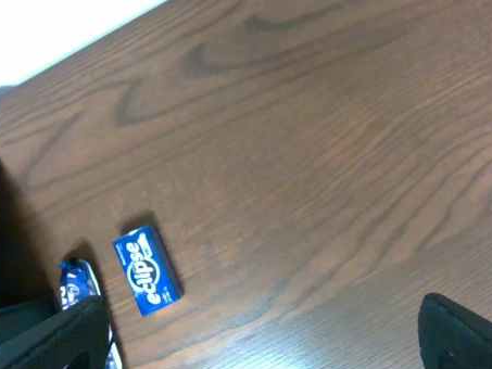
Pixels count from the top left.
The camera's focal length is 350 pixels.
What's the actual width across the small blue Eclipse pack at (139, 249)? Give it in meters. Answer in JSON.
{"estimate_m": 0.042}
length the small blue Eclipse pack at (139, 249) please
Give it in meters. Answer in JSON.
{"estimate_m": 0.075}
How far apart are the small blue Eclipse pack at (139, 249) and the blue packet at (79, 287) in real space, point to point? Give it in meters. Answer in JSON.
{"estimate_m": 0.070}
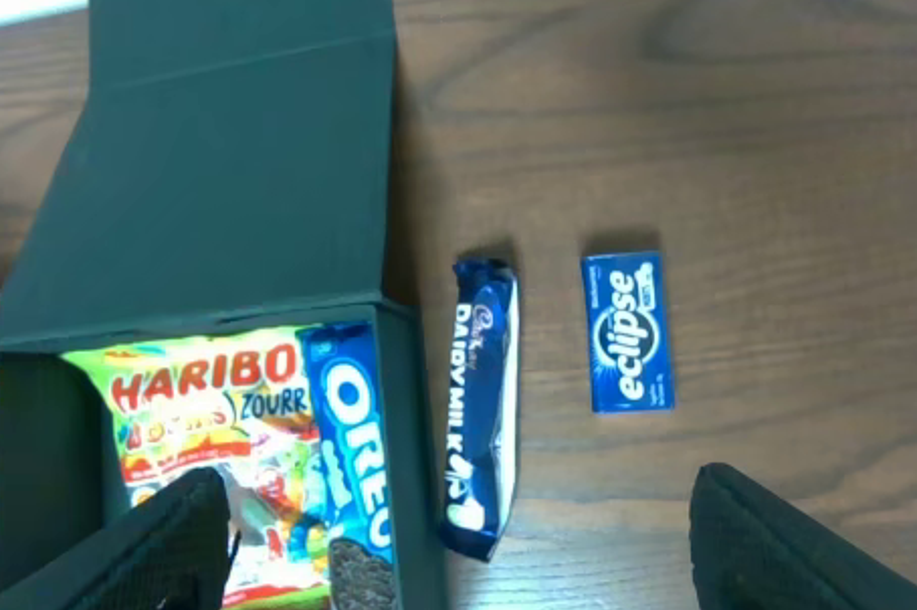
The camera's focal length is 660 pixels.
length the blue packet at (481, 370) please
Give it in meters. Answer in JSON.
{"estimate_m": 0.145}
